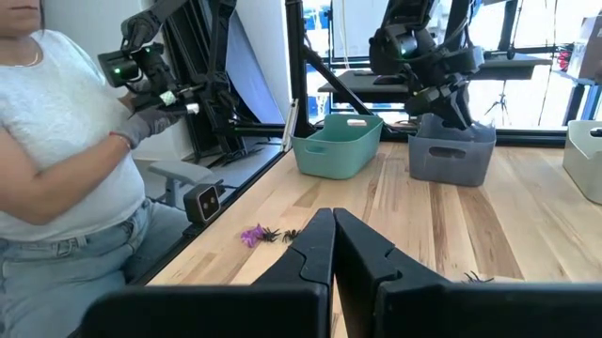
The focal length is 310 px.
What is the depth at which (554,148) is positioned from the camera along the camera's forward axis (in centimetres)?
65.4

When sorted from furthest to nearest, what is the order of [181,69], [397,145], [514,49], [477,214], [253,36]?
[253,36]
[181,69]
[514,49]
[397,145]
[477,214]

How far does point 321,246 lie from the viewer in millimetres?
75

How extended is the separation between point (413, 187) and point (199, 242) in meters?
0.357

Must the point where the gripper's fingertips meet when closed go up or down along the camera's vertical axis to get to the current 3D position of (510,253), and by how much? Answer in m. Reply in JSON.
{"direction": "down", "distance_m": 0.082}

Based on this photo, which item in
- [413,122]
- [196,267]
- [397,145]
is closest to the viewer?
[196,267]

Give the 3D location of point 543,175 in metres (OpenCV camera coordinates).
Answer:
(0.423, 0.010, 0.542)

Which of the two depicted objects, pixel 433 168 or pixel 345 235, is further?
pixel 433 168

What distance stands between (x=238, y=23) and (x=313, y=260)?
3827 millimetres

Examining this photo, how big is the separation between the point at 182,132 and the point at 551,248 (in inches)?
123.30

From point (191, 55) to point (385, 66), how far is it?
270.9 cm

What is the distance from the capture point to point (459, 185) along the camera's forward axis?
52.6 cm

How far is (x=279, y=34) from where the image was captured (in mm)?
3373

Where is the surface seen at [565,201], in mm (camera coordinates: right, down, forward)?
(394, 48, 459)

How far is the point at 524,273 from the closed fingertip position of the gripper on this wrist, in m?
0.332

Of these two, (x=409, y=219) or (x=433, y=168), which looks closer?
(x=409, y=219)

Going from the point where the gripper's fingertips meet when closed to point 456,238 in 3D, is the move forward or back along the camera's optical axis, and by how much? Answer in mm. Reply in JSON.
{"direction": "forward", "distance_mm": 284}

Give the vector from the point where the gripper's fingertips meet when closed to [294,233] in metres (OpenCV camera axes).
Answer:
(-0.026, 0.070, 0.316)

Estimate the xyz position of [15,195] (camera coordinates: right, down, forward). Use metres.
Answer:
(-0.448, 0.040, 0.467)

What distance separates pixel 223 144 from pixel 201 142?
32.5cm

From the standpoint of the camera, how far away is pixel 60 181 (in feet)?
1.639

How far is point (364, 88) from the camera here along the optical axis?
1164mm

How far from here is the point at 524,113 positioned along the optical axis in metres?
2.362

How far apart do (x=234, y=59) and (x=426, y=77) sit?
9.676 feet

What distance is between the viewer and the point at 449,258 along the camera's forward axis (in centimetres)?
36.0

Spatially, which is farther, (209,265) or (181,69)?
(181,69)

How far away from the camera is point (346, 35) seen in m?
2.985
